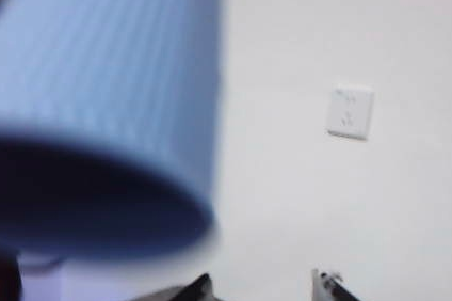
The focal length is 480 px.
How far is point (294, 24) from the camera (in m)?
0.936
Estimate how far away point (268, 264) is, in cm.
107.0
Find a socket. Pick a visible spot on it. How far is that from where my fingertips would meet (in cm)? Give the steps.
Where the fingertips would meet: pixel (271, 285), depth: about 13.4 cm
Socket: pixel (350, 112), depth: about 89.4 cm
Forward = object depth - fingertip depth = 89.4 - 13.4 = 76.0 cm
Right of the fingertips: about 14.6 cm
Down from the fingertips: about -17.5 cm
Straight-line distance = sqrt(forward^2 + right^2 + down^2) = sqrt(76.0^2 + 14.6^2 + (-17.5)^2) = 79.3 cm
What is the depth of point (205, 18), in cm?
13.8
